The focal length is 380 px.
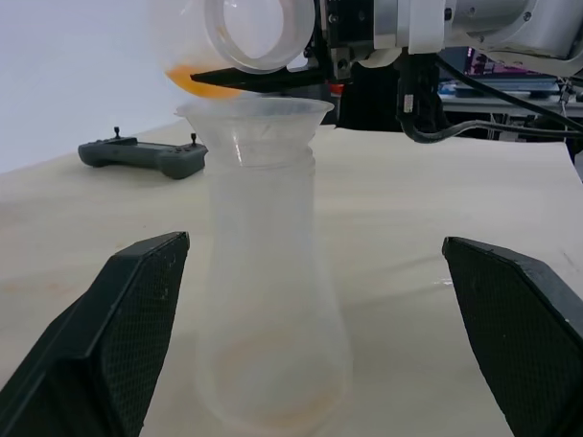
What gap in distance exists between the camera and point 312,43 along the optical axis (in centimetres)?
22.3

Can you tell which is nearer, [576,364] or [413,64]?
[576,364]

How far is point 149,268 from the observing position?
7.3 cm

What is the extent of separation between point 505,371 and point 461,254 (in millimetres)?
29

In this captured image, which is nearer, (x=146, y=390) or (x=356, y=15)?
(x=146, y=390)

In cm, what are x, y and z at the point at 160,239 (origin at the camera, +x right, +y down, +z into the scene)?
(-3.2, 0.5, 9.2)

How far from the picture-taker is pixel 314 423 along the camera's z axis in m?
0.184

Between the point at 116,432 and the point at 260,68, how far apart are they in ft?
0.663

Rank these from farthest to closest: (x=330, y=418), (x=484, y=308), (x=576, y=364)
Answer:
(x=330, y=418) > (x=484, y=308) > (x=576, y=364)

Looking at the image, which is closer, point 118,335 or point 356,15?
point 118,335

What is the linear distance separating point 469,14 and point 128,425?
0.249 m

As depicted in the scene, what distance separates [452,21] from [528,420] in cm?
21.6

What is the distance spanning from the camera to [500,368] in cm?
7.5

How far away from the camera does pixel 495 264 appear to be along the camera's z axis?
0.078 metres

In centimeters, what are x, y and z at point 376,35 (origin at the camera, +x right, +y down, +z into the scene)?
(4.6, -10.0, 20.6)

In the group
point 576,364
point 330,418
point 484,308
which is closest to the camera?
point 576,364

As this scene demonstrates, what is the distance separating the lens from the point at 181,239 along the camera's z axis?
0.097 meters

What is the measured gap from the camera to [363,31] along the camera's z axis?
0.206 m

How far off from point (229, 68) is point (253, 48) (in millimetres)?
23

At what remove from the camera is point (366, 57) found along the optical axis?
22.1 cm

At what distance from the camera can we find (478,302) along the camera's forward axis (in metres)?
0.085

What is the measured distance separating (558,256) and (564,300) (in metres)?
0.316

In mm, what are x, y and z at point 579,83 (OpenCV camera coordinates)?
(195, -92, 254)
